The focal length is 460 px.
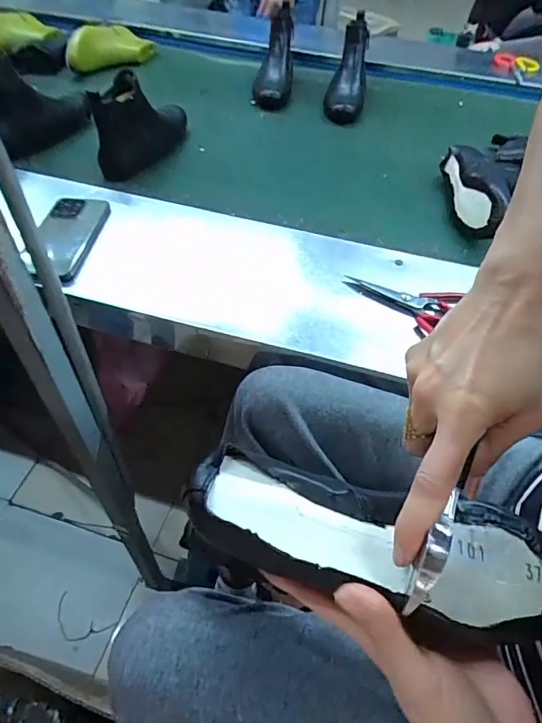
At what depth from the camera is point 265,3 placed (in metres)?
1.46

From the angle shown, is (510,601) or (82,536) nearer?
(510,601)

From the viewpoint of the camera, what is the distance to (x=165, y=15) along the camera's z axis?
1.30 meters

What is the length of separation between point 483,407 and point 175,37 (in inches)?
55.25

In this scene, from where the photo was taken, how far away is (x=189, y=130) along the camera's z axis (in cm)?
91.0

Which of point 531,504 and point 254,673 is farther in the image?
point 531,504

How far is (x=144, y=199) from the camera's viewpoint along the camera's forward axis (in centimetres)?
71.1

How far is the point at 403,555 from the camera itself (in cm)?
23.7

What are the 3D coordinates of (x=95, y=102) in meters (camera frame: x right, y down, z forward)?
(-0.266, -0.392, 0.694)

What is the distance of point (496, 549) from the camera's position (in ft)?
0.91

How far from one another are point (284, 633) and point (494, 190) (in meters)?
0.65

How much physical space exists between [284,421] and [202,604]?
0.622 ft

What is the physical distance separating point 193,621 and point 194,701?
51 mm

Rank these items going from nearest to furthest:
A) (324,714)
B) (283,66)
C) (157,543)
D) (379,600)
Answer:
1. (379,600)
2. (324,714)
3. (283,66)
4. (157,543)

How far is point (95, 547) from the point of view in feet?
3.60

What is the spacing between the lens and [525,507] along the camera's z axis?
0.36m

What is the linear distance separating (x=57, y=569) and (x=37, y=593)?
0.198 ft

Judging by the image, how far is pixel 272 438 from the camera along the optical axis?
500mm

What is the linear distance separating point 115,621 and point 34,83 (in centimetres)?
122.3

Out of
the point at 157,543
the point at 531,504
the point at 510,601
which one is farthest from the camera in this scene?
the point at 157,543

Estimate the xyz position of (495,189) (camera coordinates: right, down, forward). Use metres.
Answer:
(0.334, -0.256, 0.680)

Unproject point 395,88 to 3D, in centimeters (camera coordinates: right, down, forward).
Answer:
(30.5, -67.1, 112.5)

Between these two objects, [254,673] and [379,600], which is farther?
[254,673]
